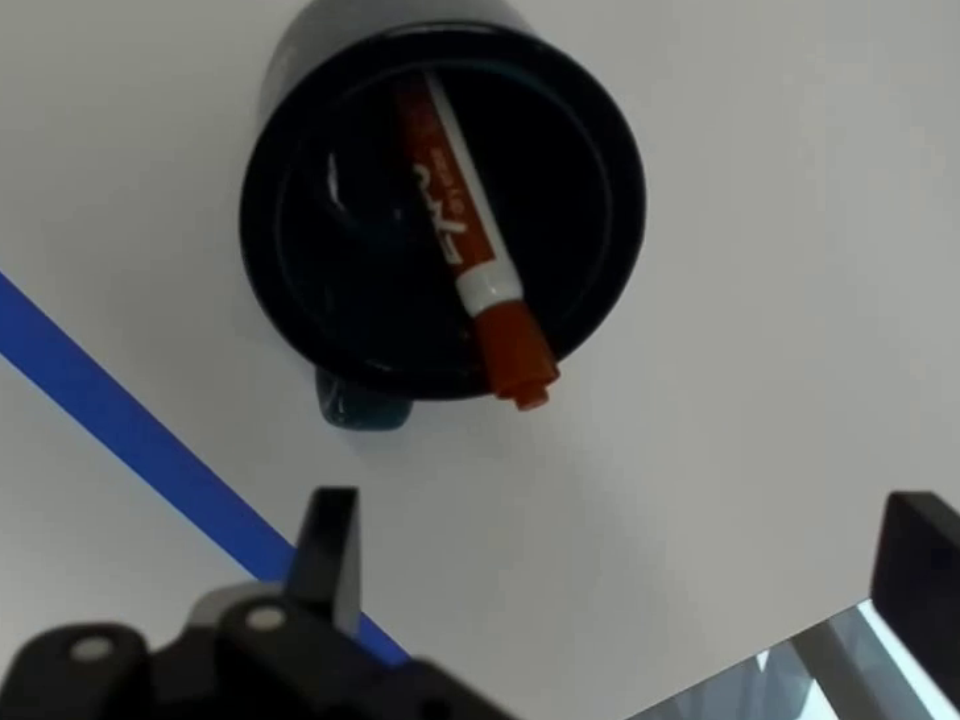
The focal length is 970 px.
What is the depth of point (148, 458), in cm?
37.8
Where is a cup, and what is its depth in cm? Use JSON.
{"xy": [400, 0], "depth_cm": 24.0}
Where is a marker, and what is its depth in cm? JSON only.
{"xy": [452, 207], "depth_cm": 26.0}
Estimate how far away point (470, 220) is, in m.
0.258
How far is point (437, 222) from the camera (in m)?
0.263
